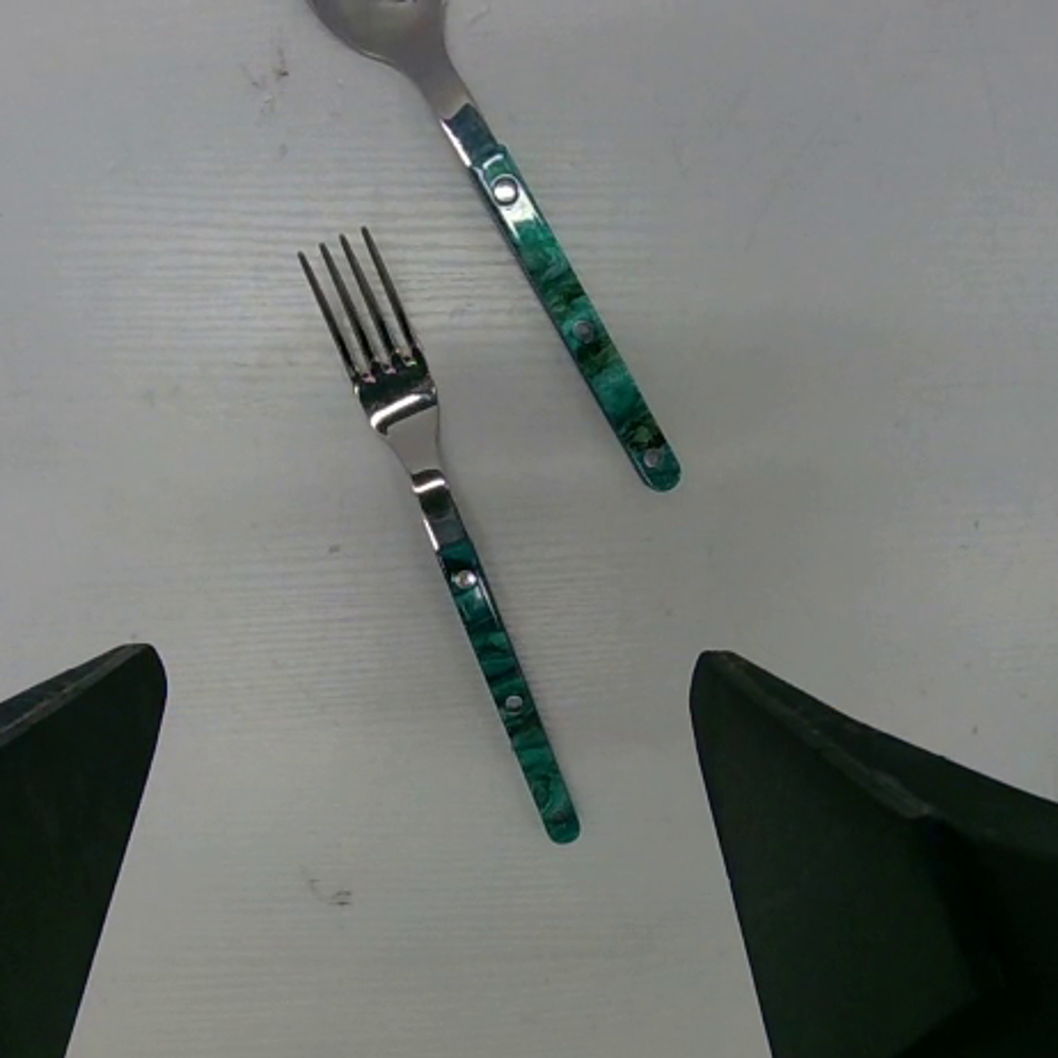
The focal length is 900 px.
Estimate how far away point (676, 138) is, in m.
0.264
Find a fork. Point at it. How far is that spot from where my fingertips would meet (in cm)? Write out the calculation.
Where the fingertips would meet: pixel (426, 666), depth: about 14.9 cm
Fork: pixel (390, 379), depth: about 27.8 cm
Ahead = object depth - fingertip depth = 27.8 - 14.9 = 12.9 cm
Right of the fingertips: about -1.6 cm
Down from the fingertips: about -7.5 cm
Total distance = sqrt(ahead^2 + right^2 + down^2) = sqrt(12.9^2 + (-1.6)^2 + (-7.5)^2) = 15.0 cm
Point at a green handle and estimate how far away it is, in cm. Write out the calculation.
Location: (523, 223)
Edges: (460, 109), (668, 488)
Span in the image = sqrt((668 - 460)^2 + (488 - 109)^2) = 432 px
Real span: about 12.9 cm
Depth = focal length * real span / span in the image = 900 * 12.9 / 432 = 26.9 cm
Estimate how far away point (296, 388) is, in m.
0.281
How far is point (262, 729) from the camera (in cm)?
30.7
